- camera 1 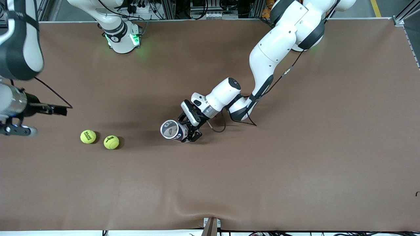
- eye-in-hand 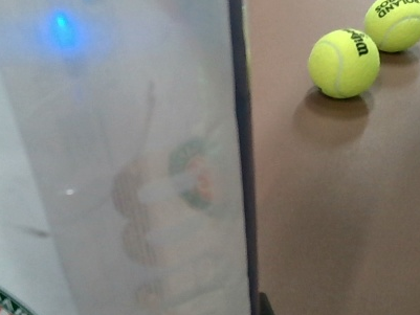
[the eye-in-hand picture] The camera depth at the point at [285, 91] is 442 mm.
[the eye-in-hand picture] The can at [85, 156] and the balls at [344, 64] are 364 mm apart.
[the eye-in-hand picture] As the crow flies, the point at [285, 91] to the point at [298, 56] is 84 mm.
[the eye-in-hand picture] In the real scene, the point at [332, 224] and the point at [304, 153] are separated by 83 mm, point to point.
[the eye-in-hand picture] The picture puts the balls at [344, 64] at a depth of 387 mm.
